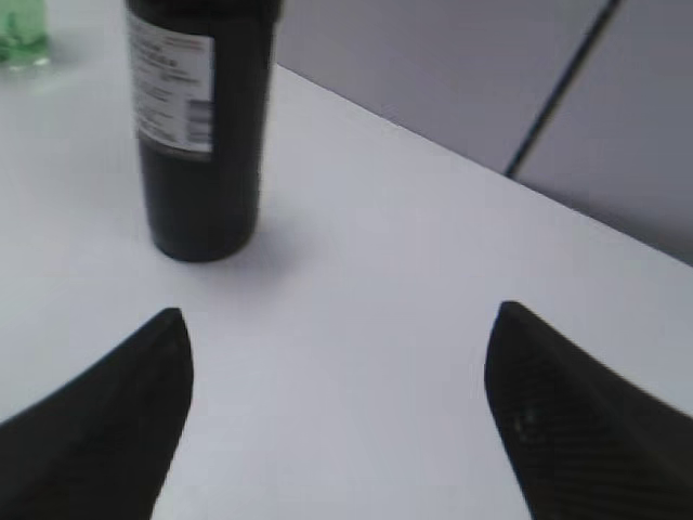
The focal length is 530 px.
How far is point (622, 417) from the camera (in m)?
0.078
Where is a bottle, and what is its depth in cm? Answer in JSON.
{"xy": [200, 53], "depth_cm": 18.8}
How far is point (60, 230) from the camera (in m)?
0.281
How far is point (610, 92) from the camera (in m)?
0.322
